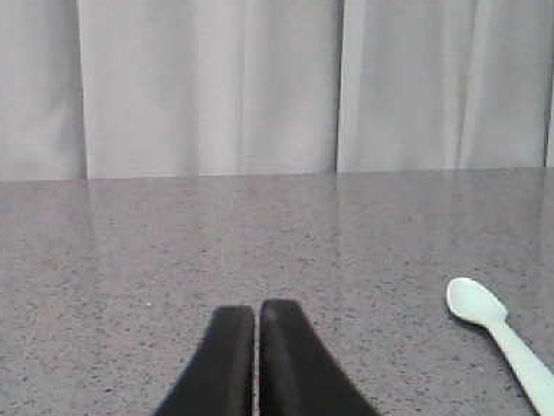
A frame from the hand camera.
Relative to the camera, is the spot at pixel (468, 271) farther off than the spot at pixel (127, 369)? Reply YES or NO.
YES
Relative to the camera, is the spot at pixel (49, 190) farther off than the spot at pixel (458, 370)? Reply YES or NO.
YES
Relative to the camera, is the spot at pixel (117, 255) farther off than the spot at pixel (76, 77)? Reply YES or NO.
NO
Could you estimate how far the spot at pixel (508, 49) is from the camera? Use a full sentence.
Seen from the camera, the spot at pixel (508, 49) lies at a depth of 76cm.
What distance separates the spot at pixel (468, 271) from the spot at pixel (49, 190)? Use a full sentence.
Going straight from the spot at pixel (468, 271) to the spot at pixel (49, 190) covers 43cm.
